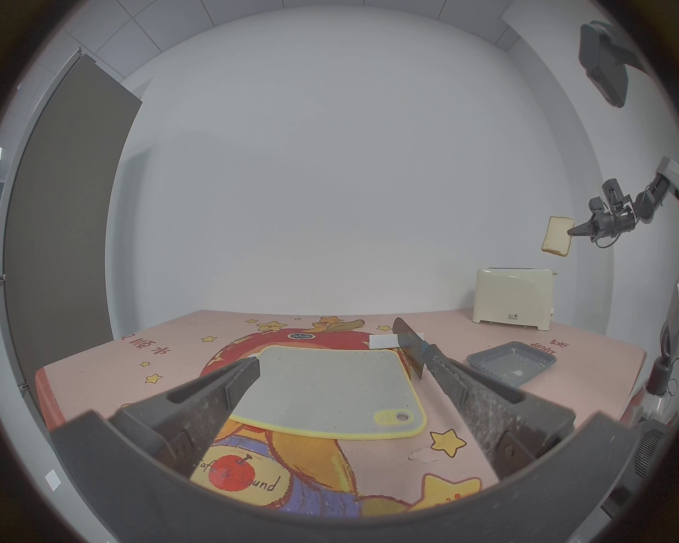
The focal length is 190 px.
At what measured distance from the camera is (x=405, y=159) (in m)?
0.59

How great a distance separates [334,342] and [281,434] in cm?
24.6

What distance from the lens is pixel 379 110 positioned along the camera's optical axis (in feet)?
1.90

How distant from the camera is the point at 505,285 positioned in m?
0.39

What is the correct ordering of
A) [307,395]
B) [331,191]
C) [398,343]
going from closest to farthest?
1. [307,395]
2. [398,343]
3. [331,191]

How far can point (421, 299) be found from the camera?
60.6cm

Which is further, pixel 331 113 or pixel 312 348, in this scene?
pixel 331 113

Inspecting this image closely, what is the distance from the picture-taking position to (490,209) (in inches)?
23.76

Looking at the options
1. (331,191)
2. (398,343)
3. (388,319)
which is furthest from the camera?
(331,191)

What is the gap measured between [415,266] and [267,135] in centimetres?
73.3

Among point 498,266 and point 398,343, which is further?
point 498,266

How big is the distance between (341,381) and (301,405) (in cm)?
7.1

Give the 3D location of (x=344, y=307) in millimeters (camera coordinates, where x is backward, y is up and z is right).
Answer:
(-602, -120, 22)

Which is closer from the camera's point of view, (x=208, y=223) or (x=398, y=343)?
(x=398, y=343)

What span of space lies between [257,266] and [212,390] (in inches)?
23.03

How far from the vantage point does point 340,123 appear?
0.58 m

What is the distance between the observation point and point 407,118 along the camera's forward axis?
1.895 feet

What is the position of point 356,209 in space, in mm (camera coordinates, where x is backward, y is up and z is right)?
(-595, 205, 61)

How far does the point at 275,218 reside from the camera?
0.59 meters

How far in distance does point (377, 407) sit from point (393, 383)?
2.14 inches

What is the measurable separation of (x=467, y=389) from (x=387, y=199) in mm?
623

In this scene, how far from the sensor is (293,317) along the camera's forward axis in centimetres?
57.0

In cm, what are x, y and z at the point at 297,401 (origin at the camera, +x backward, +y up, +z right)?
(-19.7, -16.2, -5.1)
